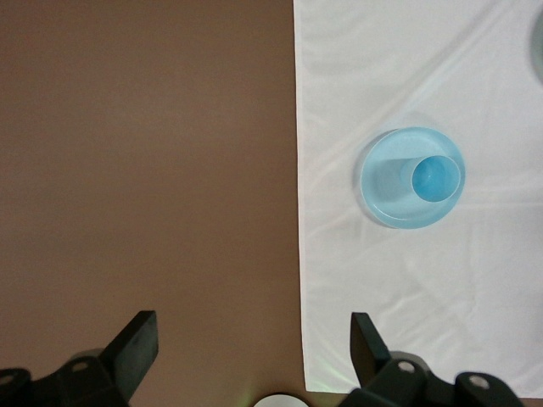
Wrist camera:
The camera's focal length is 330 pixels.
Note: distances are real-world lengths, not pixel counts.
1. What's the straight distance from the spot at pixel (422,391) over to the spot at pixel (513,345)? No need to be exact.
29 in
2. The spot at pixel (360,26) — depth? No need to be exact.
22 in
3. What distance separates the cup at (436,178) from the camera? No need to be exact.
22 in
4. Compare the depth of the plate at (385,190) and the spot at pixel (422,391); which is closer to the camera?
the spot at pixel (422,391)
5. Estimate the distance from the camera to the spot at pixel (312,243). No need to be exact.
25 in
